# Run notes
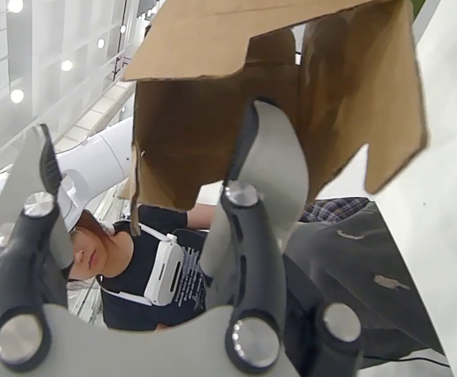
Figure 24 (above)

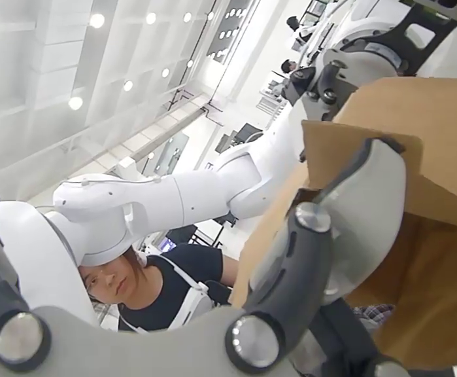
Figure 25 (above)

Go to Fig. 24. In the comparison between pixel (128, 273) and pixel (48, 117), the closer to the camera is pixel (128, 273).
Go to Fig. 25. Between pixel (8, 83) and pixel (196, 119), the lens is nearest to pixel (8, 83).
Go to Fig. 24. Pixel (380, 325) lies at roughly 62.4 cm from the camera.
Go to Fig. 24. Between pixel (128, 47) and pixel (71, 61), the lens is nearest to pixel (71, 61).
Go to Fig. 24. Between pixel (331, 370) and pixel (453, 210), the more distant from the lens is pixel (453, 210).
